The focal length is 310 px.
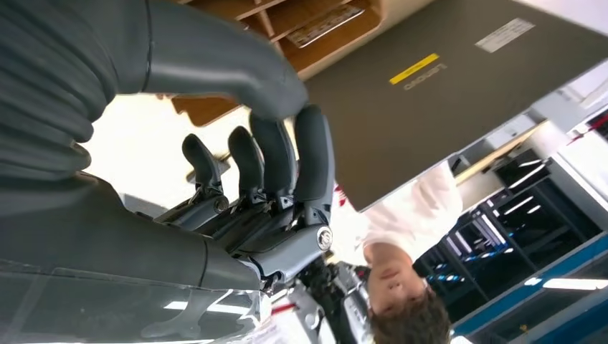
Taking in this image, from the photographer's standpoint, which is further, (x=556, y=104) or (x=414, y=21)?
(x=556, y=104)

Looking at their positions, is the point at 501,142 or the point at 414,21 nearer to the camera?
the point at 414,21

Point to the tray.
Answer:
[287,11]

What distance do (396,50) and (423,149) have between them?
0.19m

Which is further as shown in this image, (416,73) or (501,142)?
(501,142)

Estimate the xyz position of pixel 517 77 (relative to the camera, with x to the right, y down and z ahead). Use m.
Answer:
(0.248, -0.114, 0.354)

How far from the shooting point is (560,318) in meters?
3.13

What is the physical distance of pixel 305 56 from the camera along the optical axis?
0.26 metres

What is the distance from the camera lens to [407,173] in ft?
1.10

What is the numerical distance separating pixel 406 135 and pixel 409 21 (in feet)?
0.74

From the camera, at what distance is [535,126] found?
7.576ft

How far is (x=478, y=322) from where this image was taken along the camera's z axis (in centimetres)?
399.9

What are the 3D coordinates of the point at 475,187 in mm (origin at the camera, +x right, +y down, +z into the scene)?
(1491, 96, 2651)

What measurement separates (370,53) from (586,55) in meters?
0.25

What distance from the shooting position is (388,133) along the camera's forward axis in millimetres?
374

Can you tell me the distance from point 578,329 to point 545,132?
2.13 metres

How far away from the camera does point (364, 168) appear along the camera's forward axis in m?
0.36

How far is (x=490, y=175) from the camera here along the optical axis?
2.65 meters
